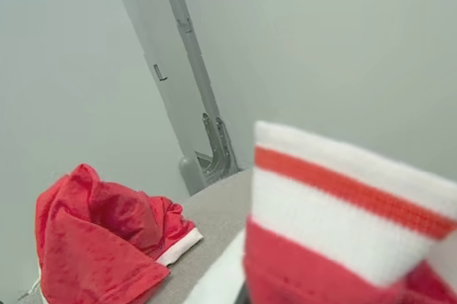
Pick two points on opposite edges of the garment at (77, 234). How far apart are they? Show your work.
Physical size: about 14.3 cm
Endpoints: (39, 196), (144, 301)
Size in pixels = sqrt((144 - 39)^2 + (301 - 196)^2) = 148 px
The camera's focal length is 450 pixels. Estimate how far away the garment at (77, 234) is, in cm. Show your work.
Depth = focal length * physical size / size in pixels = 450 * 14.3 / 148 = 43.5 cm
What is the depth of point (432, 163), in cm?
78.4
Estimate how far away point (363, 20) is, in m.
0.747
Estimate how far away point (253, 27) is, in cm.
95.1
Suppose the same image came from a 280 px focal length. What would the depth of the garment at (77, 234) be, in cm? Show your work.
Depth = focal length * physical size / size in pixels = 280 * 14.3 / 148 = 27.1 cm
